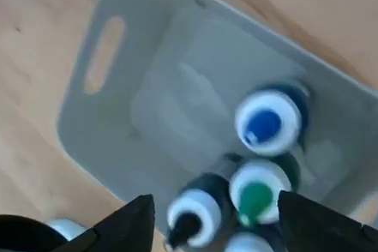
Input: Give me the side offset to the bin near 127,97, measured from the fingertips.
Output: About 67 millimetres to the left.
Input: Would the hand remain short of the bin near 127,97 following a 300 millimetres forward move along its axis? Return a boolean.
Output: false
